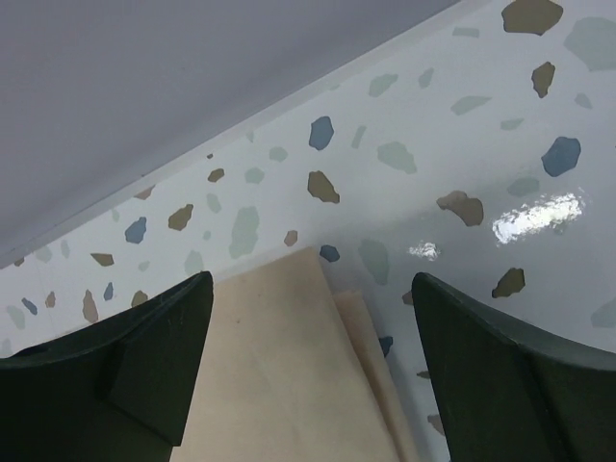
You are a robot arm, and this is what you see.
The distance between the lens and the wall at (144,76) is 0.151 m.
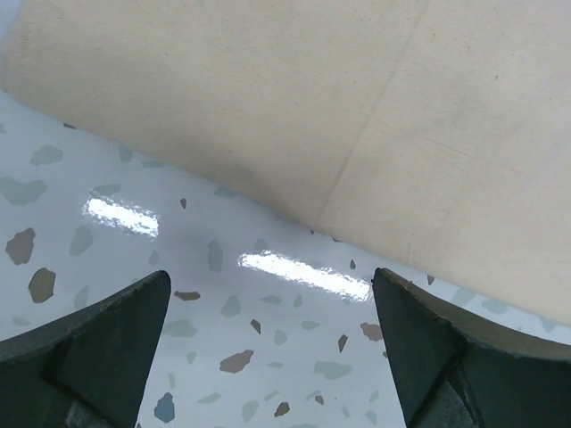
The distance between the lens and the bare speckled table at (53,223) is 0.176 m.
